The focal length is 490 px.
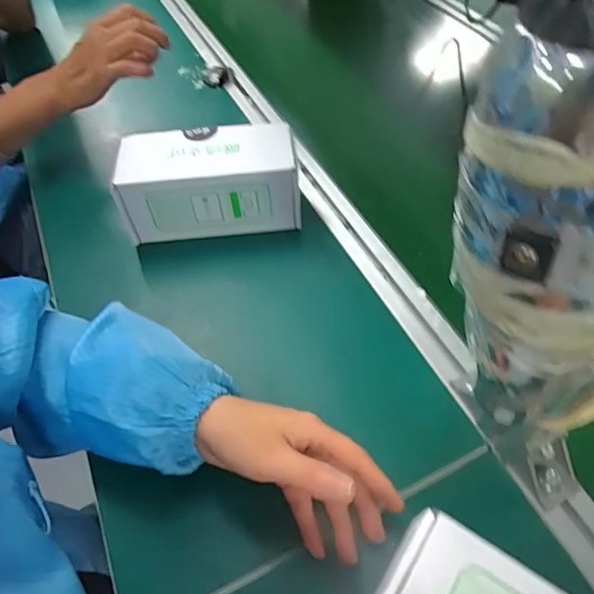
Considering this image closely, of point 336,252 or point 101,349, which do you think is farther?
point 336,252

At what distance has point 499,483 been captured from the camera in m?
0.378

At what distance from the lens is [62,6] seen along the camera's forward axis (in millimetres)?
1051

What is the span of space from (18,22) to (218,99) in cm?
43.4

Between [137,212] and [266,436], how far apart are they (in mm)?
296

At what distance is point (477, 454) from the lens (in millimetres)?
391

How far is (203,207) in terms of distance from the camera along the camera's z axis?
0.513 meters

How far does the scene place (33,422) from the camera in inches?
14.76

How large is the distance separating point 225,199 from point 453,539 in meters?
0.369

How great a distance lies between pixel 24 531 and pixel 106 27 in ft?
1.725

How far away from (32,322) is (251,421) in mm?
180

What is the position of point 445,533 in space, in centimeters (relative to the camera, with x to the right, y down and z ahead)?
(8.7, 13.9, 28.8)

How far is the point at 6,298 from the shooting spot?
0.362 metres

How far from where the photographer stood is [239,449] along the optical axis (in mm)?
322

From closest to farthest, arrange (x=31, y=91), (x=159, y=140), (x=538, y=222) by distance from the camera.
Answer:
1. (x=538, y=222)
2. (x=159, y=140)
3. (x=31, y=91)

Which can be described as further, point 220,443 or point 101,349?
point 101,349

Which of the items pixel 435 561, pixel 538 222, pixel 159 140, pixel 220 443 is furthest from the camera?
pixel 159 140

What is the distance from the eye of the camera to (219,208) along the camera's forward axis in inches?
20.33

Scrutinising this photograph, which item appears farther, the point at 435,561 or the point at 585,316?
the point at 435,561

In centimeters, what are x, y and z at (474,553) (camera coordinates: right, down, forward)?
(10.2, 14.7, 28.1)

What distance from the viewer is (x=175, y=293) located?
52.1cm

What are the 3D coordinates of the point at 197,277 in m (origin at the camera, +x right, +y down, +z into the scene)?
(-0.108, -0.022, 0.529)

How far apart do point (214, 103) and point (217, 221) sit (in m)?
0.329
